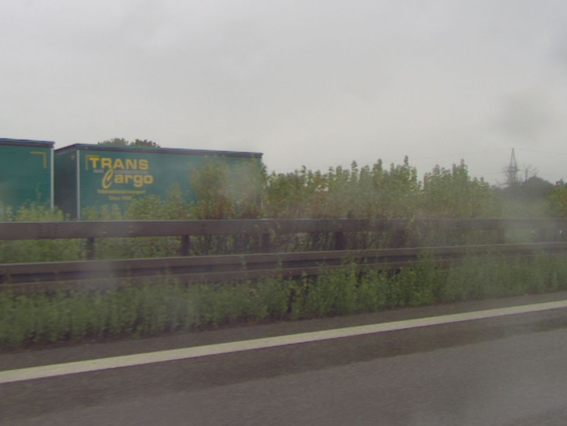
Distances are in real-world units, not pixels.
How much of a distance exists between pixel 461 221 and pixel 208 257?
5189 millimetres

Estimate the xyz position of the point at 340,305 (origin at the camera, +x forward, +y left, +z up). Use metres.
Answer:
(8.40, -0.71, -1.15)

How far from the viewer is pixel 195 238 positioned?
26.3ft

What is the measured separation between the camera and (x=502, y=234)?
1266 cm

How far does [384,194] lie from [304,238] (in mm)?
1312

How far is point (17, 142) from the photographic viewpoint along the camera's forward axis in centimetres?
1822

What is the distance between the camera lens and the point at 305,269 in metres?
8.64

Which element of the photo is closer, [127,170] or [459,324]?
[459,324]

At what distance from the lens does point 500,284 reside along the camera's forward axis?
34.8 ft

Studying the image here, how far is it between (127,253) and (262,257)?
177 centimetres

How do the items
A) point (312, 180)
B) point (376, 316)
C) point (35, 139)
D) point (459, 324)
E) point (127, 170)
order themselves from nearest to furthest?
point (376, 316)
point (312, 180)
point (459, 324)
point (35, 139)
point (127, 170)

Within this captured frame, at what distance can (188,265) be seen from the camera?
737cm

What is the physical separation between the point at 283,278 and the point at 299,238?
1.68 m

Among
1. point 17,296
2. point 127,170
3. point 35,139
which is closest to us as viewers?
point 17,296

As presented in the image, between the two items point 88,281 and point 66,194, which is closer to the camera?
point 88,281

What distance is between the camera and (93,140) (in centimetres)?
1964

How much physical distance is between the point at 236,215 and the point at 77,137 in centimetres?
1320

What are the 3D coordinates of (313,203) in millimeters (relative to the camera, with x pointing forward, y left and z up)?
(9411, -413, 140)

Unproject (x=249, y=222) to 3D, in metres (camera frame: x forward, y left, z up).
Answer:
(8.14, 0.45, -0.12)

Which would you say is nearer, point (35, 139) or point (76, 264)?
point (76, 264)

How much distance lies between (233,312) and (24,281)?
2.54 metres

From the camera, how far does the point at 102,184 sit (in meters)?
20.6

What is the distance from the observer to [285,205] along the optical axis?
8.55 metres
